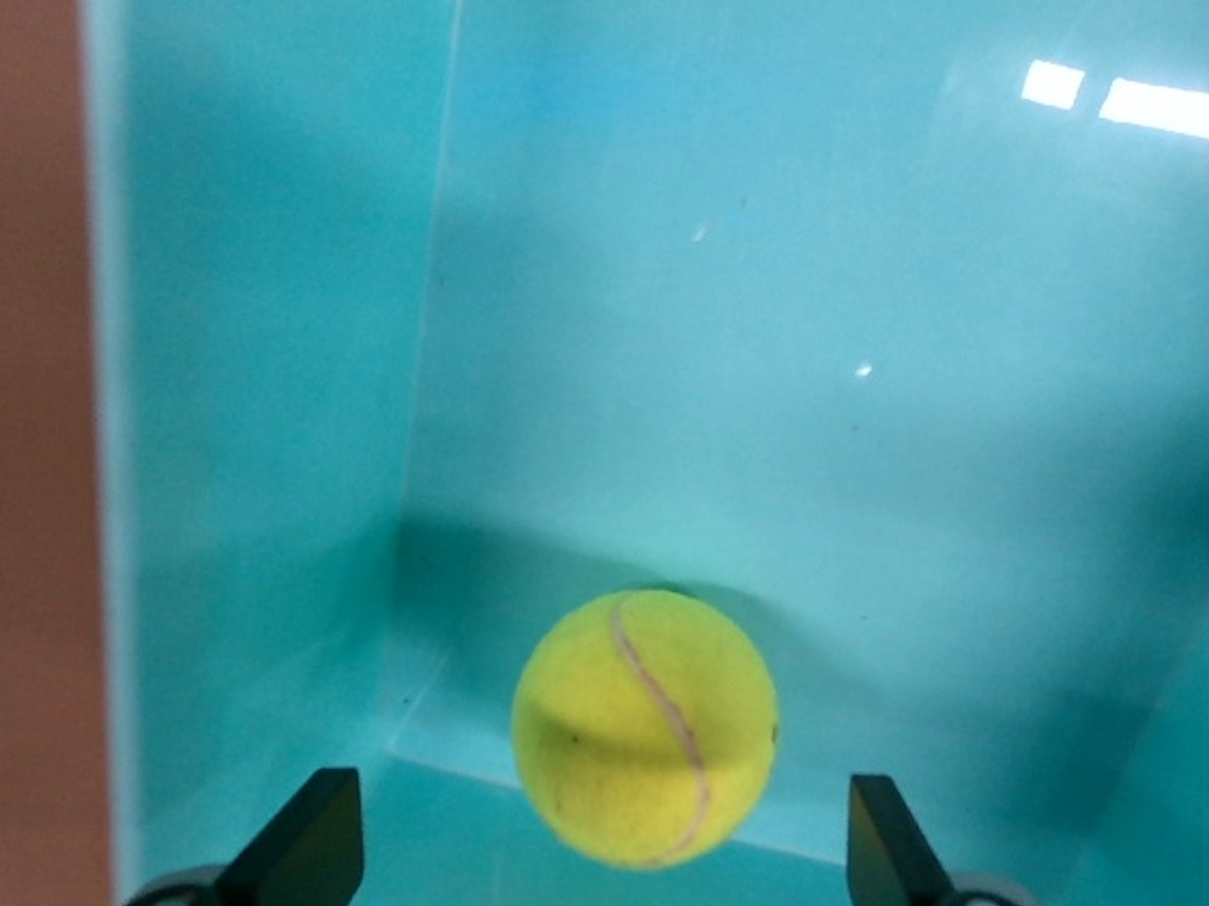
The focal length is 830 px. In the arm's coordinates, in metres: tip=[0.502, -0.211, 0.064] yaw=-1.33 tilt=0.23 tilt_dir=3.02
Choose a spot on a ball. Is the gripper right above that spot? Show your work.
Ball: at (645, 731)
Where the gripper would land: (620, 748)
Error right in the image: about 0.005 m
Error up in the image: about 0.004 m
Image right, in the arm's axes = (cos(yaw), sin(yaw)) = (cos(-1.33), sin(-1.33)) = (0.238, -0.971)
Image up, in the arm's axes = (-sin(yaw), cos(yaw)) = (0.971, 0.238)
Move = error right * image right + error up * image up = 0.005 * (0.238, -0.971) + 0.004 * (0.971, 0.238) = (0.005, -0.004) m
Goal = tip + move = (0.502, -0.211) + (0.005, -0.004) = (0.507, -0.215) m
Distance to move = sqrt(0.005^2 + (-0.004)^2) = 0.006 m
Lined up (within 0.02 m)? 0.006 < 0.02, so yes
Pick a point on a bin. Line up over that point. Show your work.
Bin: at (273, 400)
Where the gripper would land: (620, 748)
Error right in the image: about -0.064 m
Error up in the image: about 0.075 m
Image right, in the arm's axes = (cos(yaw), sin(yaw)) = (cos(-1.33), sin(-1.33)) = (0.238, -0.971)
Image up, in the arm's axes = (-sin(yaw), cos(yaw)) = (0.971, 0.238)
Move = error right * image right + error up * image up = -0.064 * (0.238, -0.971) + 0.075 * (0.971, 0.238) = (0.058, 0.080) m
Goal = tip + move = (0.502, -0.211) + (0.058, 0.080) = (0.560, -0.131) m
Distance to move = sqrt(0.058^2 + 0.080^2) = 0.099 m
Lined up before the move (within 0.02 m)? 0.099 >= 0.02, so no
